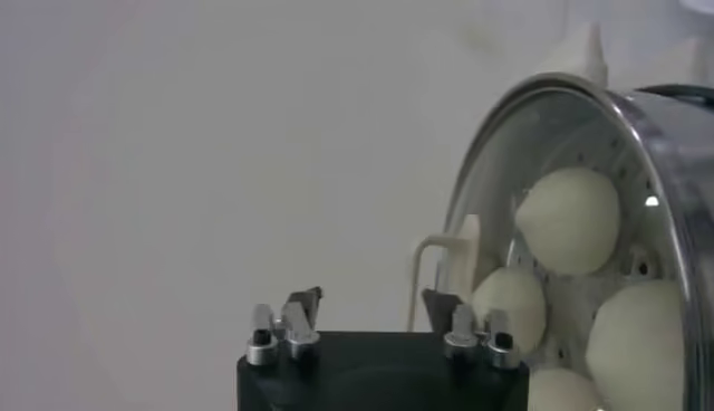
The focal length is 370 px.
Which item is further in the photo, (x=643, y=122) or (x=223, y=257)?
(x=223, y=257)

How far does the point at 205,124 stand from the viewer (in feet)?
1.827

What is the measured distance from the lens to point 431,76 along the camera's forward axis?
0.570 m

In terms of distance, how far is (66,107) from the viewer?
0.544 meters

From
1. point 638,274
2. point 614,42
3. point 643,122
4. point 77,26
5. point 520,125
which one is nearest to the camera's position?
point 643,122

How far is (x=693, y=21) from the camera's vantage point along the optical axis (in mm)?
377

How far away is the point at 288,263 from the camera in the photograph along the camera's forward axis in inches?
22.05

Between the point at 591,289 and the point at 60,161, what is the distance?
68.3cm

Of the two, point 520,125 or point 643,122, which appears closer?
point 643,122

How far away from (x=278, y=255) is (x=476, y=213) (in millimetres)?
326

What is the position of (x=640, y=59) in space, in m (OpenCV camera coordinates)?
(0.338, -0.176, 0.435)

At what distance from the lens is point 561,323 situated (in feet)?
0.893

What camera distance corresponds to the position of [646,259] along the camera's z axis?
0.691ft

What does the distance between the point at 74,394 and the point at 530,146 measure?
68.5cm

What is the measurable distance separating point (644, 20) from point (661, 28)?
0.034m

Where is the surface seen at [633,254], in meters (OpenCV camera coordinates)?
(0.165, 0.028, 0.219)

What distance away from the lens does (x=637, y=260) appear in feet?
0.707

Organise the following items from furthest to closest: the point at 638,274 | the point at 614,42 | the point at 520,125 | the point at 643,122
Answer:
the point at 614,42 > the point at 520,125 > the point at 638,274 > the point at 643,122

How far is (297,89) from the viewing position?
562 mm

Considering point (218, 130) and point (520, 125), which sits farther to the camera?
point (218, 130)

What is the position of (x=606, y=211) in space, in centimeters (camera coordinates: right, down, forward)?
(15.1, 0.3, 22.2)

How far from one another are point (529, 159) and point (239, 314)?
0.458 m

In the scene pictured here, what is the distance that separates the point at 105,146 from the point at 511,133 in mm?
567
